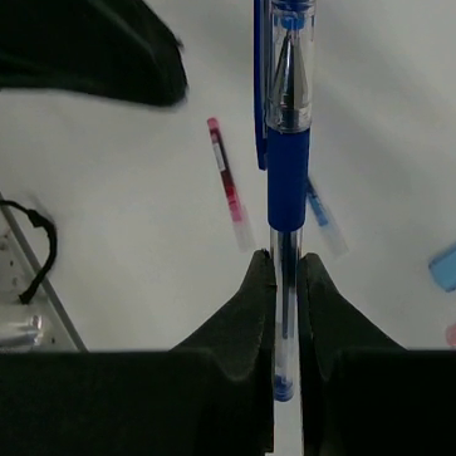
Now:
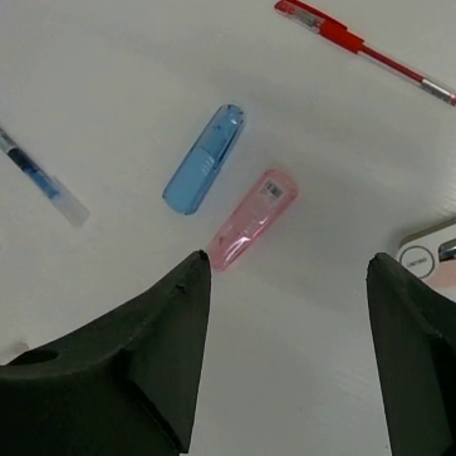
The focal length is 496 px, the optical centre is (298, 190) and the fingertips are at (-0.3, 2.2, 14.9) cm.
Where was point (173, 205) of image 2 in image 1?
[437, 278]
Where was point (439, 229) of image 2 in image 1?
out of view
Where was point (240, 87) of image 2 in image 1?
out of view
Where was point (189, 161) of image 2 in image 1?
out of view
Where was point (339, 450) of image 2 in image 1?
out of view
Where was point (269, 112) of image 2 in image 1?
out of view
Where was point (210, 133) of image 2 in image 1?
out of view
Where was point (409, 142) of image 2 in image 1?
out of view
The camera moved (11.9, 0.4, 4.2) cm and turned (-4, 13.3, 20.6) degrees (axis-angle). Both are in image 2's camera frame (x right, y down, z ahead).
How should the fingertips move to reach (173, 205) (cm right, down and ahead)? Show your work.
Same point in image 1: (437, 278)
Lens distortion: small
With the camera's turn undone = (437, 278) rotated by (4, -13.3, -20.6) degrees = (335, 209)
Shift in x = 335 - 173 = 162 px
Pixels from centre = 335 - 298 = 37 px
Depth = (focal length * move right - pixels from centre * move ahead) / shift = (496 * 11.9 - 37 * 4.2) / 162 = (5902.4 - 155.4) / 162 = 5747 / 162 = 35.5 cm
Right of the camera = (x - centre x) * depth / focal length = (173 - 298) * 35.5 / 496 = -8.9 cm
Down from the camera = (y - centre y) * depth / focal length = (205 - 190) * 35.5 / 496 = 1.1 cm
Offset = (right, down, depth) - fingertips = (-8.9, 1.1, 35.5) - (-0.3, 2.2, 14.9) = (-8.6, -1.1, 20.6) cm
Is that point where the fingertips would close? no
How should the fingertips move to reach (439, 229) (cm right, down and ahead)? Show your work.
Same point in image 1: out of view, so can't triangulate
Estimated depth ~ 30.4 cm
Right of the camera = (x - centre x) * depth / focal length = (439 - 298) * 30.4 / 496 = 8.6 cm
Down from the camera = (y - centre y) * depth / focal length = (229 - 190) * 30.4 / 496 = 2.4 cm
Offset = (right, down, depth) - fingertips = (8.6, 2.4, 30.4) - (-0.3, 2.2, 14.9) = (8.9, 0.2, 15.5) cm
Is that point where the fingertips would close? no
